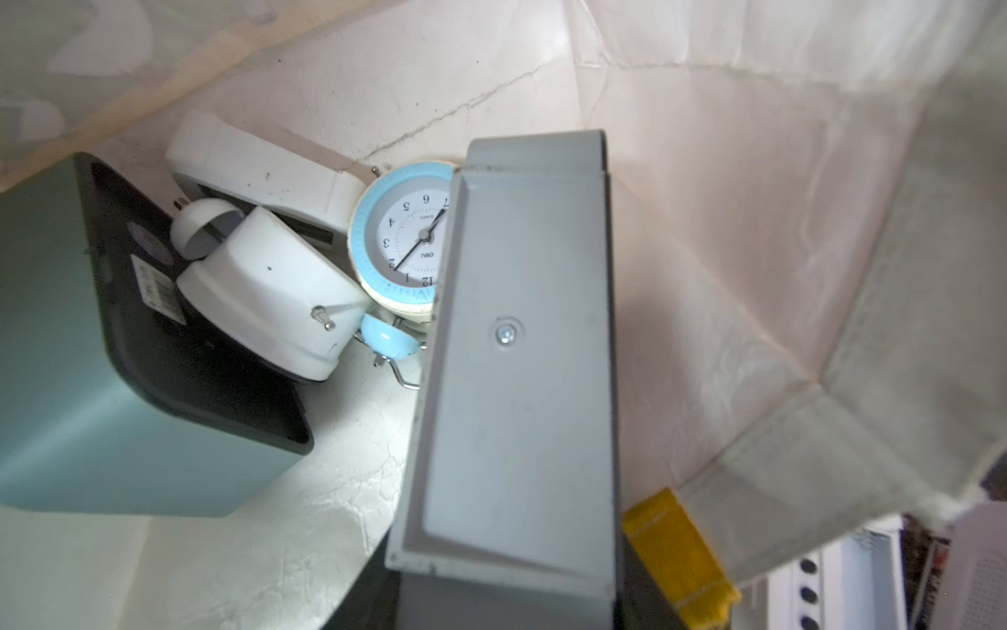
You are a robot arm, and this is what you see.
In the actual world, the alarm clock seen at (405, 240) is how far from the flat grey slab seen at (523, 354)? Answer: 13.5 centimetres
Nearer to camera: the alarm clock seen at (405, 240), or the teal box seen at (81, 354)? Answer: the teal box
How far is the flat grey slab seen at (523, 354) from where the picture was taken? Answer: 7.7 centimetres
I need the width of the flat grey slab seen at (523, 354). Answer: 4.0 centimetres
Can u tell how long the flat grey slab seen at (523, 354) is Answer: 9.9 centimetres
